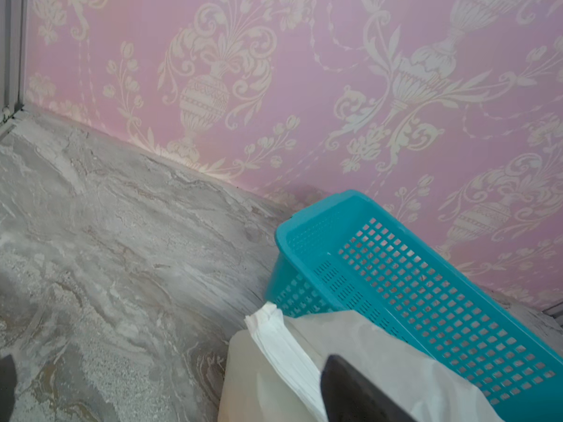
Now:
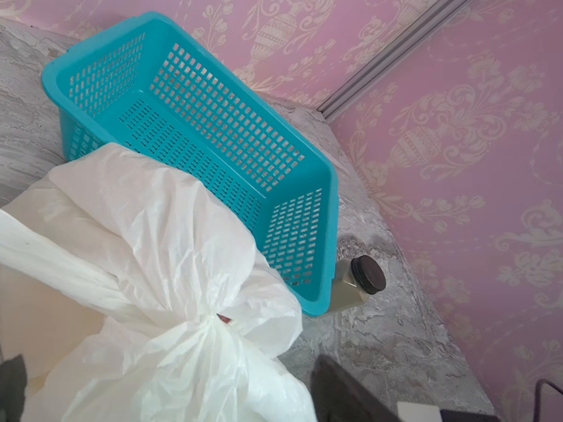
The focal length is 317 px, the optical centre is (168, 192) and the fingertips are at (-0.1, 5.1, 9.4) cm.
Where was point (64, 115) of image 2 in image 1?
[287, 269]
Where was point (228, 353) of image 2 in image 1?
out of view
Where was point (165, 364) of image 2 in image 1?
out of view
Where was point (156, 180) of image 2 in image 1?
[427, 372]
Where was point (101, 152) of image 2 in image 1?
[347, 317]
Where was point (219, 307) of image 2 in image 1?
out of view
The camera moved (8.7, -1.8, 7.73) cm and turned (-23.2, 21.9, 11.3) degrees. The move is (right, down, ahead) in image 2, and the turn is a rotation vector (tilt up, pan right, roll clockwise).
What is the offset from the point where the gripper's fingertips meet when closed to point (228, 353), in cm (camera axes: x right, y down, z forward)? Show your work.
In image 1: out of view, so can't triangulate
Estimated depth ≈ 16.8 cm
Right of the camera ≈ 3.2 cm
Down from the camera ≈ 8.0 cm
From the fingertips = (right, down, depth) - fingertips = (3.2, 8.0, 16.8) - (-0.1, 5.1, 9.4) = (3.3, 2.9, 7.4) cm
Would closing now pinch that exact spot? no
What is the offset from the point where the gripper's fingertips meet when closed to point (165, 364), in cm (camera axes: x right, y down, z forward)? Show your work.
In image 1: out of view, so can't triangulate
Estimated depth ≈ 15.7 cm
Right of the camera ≈ -0.2 cm
Down from the camera ≈ 8.0 cm
From the fingertips = (right, down, depth) - fingertips = (-0.2, 8.0, 15.7) - (-0.1, 5.1, 9.4) = (-0.1, 2.9, 6.3) cm
Would closing now pinch that exact spot? no
